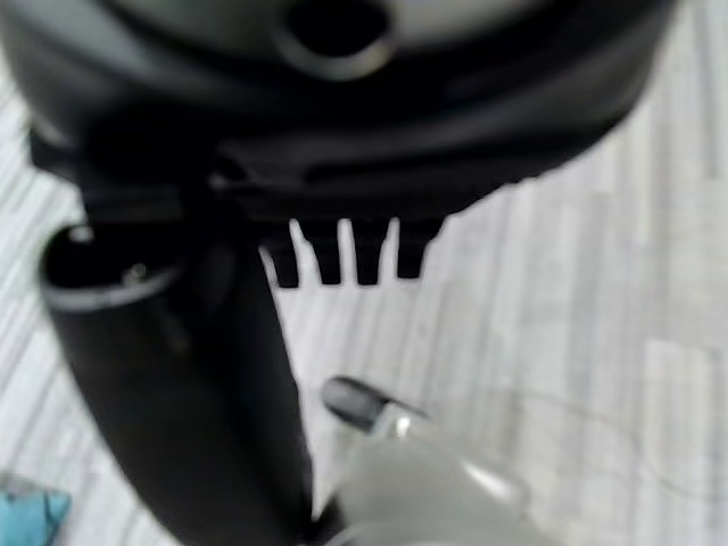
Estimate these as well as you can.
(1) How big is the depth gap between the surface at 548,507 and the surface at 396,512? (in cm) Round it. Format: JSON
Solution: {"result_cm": 39}
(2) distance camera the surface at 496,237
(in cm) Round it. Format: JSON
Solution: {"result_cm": 67}
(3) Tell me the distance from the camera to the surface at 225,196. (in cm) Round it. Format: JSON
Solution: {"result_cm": 7}
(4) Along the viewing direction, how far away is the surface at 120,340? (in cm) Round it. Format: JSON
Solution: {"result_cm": 6}
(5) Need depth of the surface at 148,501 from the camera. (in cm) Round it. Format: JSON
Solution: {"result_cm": 9}
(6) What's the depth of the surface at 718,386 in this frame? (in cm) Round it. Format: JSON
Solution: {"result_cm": 52}
